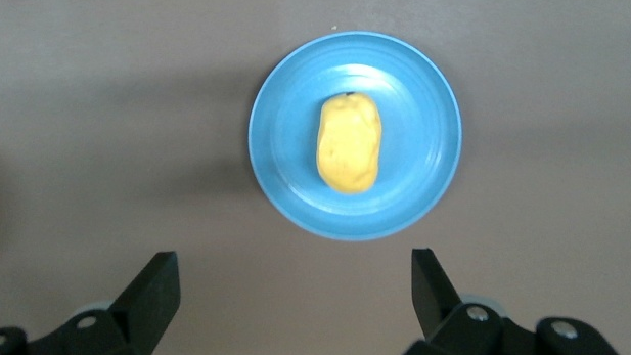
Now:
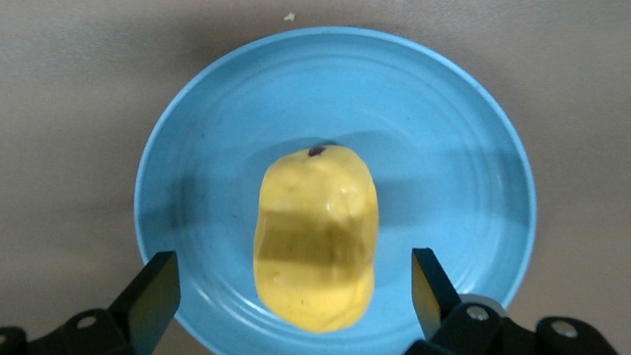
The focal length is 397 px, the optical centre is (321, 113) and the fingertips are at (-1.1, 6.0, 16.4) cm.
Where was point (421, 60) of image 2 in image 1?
[403, 51]
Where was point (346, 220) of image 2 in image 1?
[367, 123]
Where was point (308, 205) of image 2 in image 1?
[347, 116]
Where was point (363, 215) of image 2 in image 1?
[375, 123]
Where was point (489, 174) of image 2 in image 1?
[438, 113]
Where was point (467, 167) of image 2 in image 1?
[427, 109]
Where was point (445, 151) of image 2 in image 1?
[415, 100]
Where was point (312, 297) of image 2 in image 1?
[349, 162]
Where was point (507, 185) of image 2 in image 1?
[447, 118]
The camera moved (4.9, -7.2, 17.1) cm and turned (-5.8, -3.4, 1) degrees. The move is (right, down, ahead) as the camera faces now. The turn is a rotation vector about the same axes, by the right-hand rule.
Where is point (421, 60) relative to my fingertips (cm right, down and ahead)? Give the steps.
Same point in image 1: (403, 51)
Lens distortion: small
With the camera's turn undone = (403, 51) rotated by (5.8, 3.4, -1) degrees = (428, 6)
Parallax in y = 6 - 60 = -54 px
Pixels from centre = 6 - 113 = -107 px
Depth = (focal length · move down - pixels from centre · move ahead) / parallax = (397 · (-7.2) - (-107) · 17.1) / (-54) = (-2858.4 - (-1829.7)) / (-54) = -1028.7 / (-54) = 19.1 cm
Right of the camera = (x - centre x) · depth / focal length = (421 - 321) · 19.1 / 397 = 4.8 cm
Down from the camera = (y - centre y) · depth / focal length = (60 - 113) · 19.1 / 397 = -2.5 cm
Offset = (right, down, depth) - fingertips = (4.8, -2.5, 19.1) - (-1.1, 6.0, 16.4) = (5.9, -8.5, 2.7) cm
Between the fingers? no
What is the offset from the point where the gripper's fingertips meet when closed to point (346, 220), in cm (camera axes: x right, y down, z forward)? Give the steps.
Same point in image 1: (367, 123)
Lens distortion: small
With the camera's turn undone = (367, 123) rotated by (5.8, 3.4, -1) degrees = (391, 82)
Parallax in y = 82 - 220 = -138 px
Pixels from centre = 82 - 113 = -31 px
Depth = (focal length · move down - pixels from centre · move ahead) / parallax = (397 · (-7.2) - (-31) · 17.1) / (-138) = (-2858.4 - (-530.1)) / (-138) = -2328.3 / (-138) = 16.9 cm
Right of the camera = (x - centre x) · depth / focal length = (346 - 321) · 16.9 / 397 = 1.1 cm
Down from the camera = (y - centre y) · depth / focal length = (220 - 113) · 16.9 / 397 = 4.6 cm
Offset = (right, down, depth) - fingertips = (1.1, 4.6, 16.9) - (-1.1, 6.0, 16.4) = (2.2, -1.4, 0.5) cm
Between the fingers? maybe
